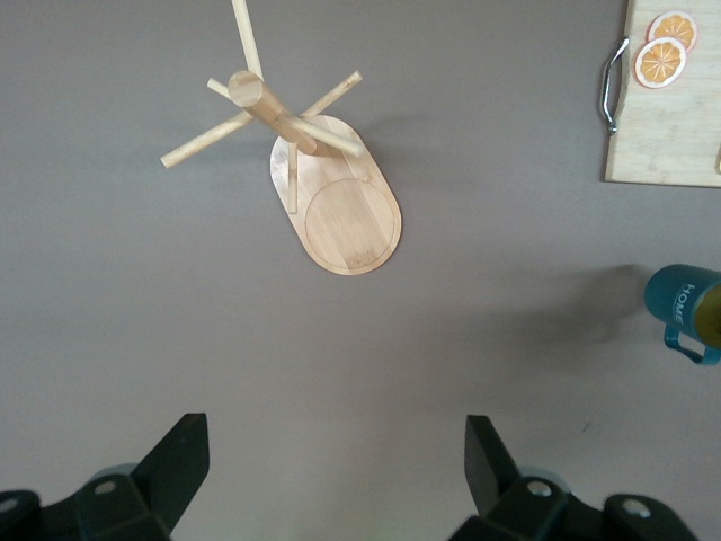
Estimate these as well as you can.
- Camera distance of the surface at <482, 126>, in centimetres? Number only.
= 57.1
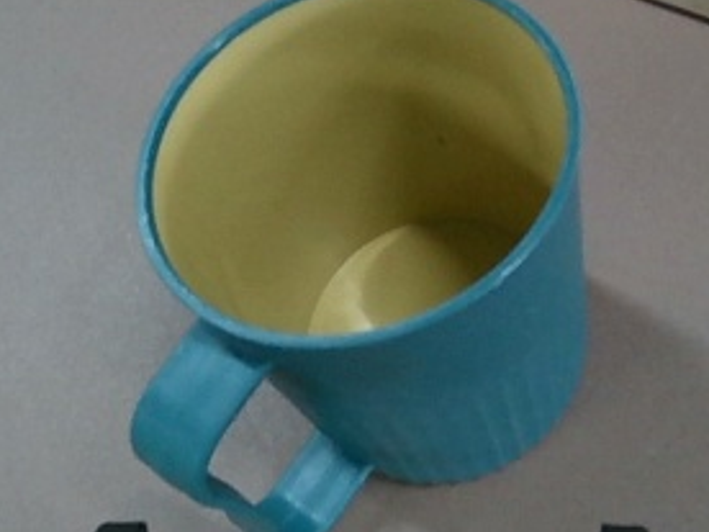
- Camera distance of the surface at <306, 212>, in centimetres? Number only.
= 24.9
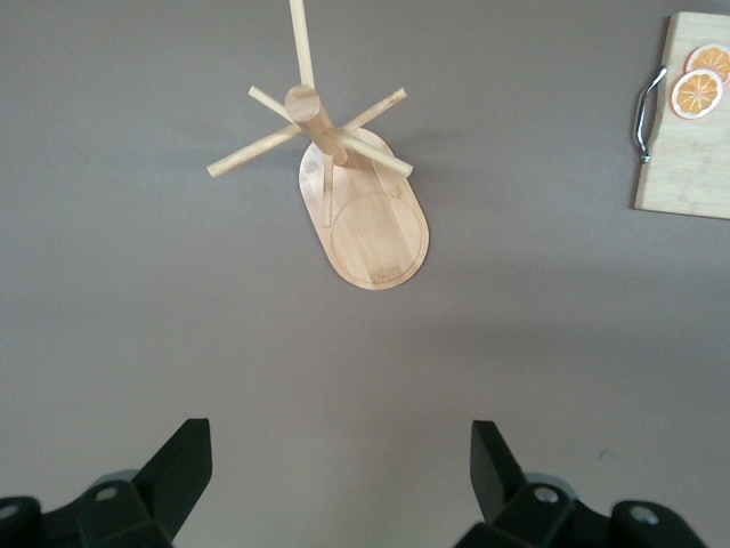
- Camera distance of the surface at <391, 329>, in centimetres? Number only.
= 61.2
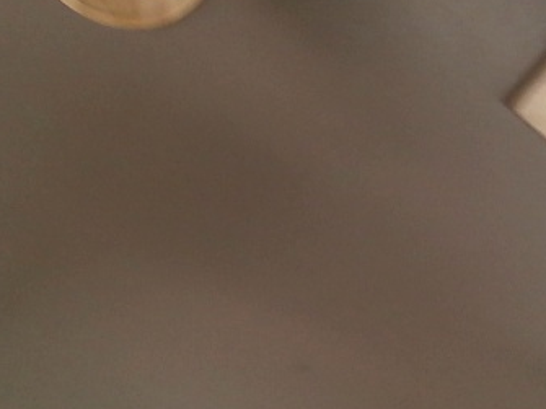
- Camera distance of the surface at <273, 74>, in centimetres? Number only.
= 52.5
